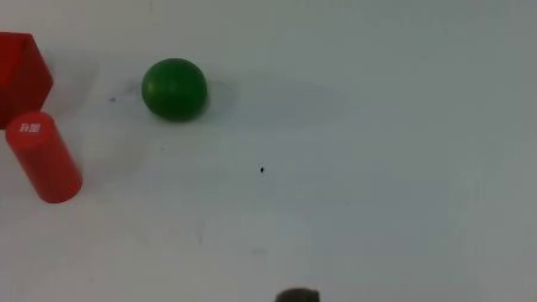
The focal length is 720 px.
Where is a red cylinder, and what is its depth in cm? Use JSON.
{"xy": [43, 157], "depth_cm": 44.2}
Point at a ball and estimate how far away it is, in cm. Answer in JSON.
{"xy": [174, 89], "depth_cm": 49.9}
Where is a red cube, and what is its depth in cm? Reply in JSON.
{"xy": [1, 77], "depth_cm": 48.1}
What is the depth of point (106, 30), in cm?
58.7
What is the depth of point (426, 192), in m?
0.482
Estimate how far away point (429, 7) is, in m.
0.606
